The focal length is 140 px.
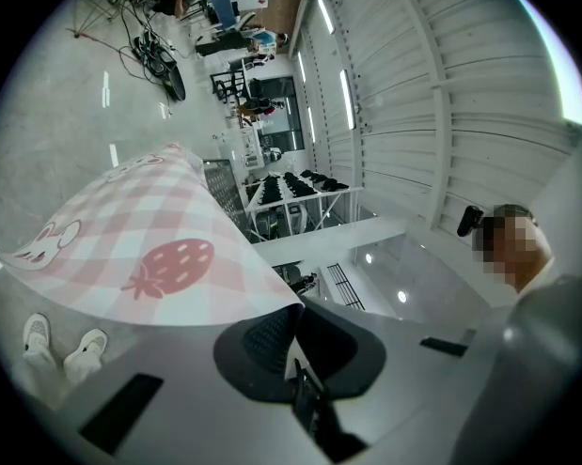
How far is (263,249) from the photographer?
150.8cm

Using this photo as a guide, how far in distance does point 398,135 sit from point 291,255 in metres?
2.147

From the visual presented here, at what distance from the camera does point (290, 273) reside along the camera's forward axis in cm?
278.0

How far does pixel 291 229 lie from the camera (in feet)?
5.275

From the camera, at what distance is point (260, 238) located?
1.596 metres

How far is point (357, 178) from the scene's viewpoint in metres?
2.578

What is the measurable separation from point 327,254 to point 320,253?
96 mm

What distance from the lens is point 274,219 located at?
159.0 cm

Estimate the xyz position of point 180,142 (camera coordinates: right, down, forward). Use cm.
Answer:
(-129.2, -104.0, 123.0)

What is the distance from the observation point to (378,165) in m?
2.035

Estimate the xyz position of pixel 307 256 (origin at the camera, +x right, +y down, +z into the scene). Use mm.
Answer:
(184, 268, 1533)

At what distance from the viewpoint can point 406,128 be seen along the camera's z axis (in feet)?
4.086

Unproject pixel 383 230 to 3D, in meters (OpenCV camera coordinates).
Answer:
(1.114, -0.018, 1.545)

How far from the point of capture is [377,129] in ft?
5.685

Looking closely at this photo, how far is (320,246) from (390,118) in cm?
205.3
